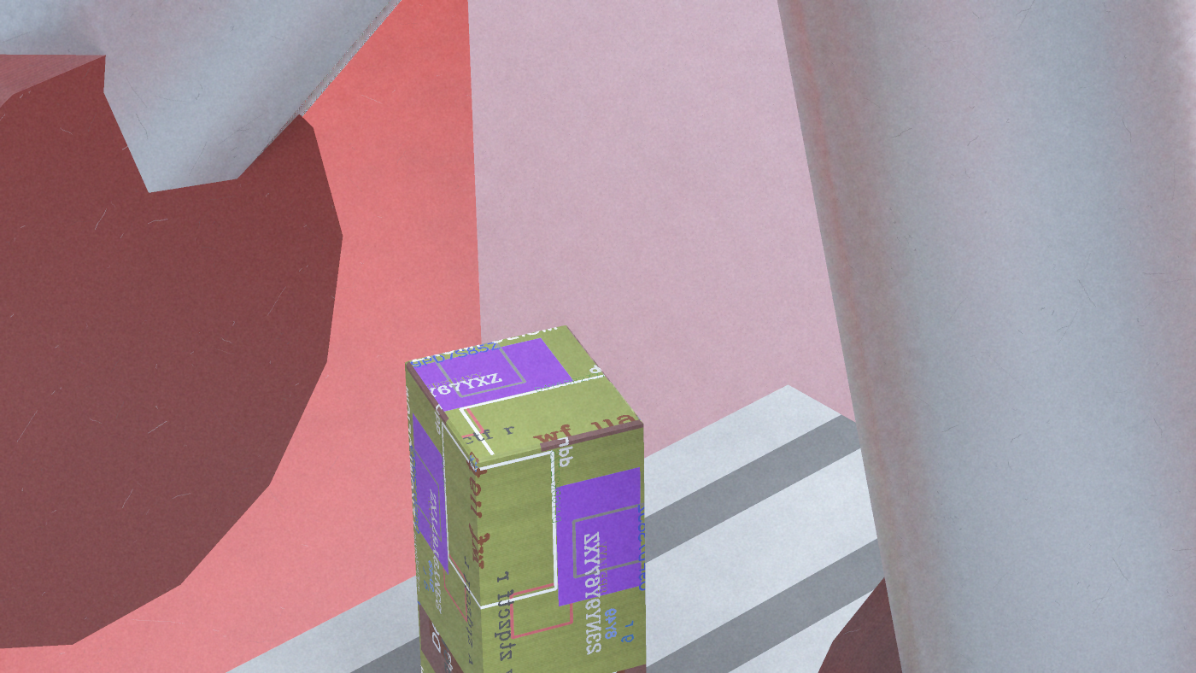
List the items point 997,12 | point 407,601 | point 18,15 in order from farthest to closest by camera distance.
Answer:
point 407,601 > point 997,12 > point 18,15

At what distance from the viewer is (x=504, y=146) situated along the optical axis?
8.146ft

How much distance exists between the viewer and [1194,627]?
645 millimetres

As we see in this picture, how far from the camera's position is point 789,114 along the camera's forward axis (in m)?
2.223

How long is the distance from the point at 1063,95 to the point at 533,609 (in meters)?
0.274

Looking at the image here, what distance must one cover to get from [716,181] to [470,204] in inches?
25.14

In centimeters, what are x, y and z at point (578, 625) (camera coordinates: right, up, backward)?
(-0.4, -6.7, -80.0)

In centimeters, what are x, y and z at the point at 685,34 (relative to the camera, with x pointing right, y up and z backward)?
(5.8, 20.0, -227.5)

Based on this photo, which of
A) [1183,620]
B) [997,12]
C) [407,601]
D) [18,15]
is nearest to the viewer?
[18,15]

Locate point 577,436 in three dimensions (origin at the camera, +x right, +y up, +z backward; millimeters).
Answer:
(-5, -23, -774)

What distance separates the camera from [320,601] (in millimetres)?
2434

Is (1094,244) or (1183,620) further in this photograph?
(1183,620)

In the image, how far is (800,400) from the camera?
3.713 feet

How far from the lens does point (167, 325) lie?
530 millimetres

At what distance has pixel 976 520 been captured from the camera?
0.624m

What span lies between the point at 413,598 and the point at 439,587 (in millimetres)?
226

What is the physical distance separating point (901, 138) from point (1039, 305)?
1.61 inches

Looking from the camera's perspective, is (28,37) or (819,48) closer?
(28,37)

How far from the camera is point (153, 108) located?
50.8 cm

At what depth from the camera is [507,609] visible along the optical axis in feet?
2.591

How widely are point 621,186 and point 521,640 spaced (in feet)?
5.270

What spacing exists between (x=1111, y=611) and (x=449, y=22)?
2.612m
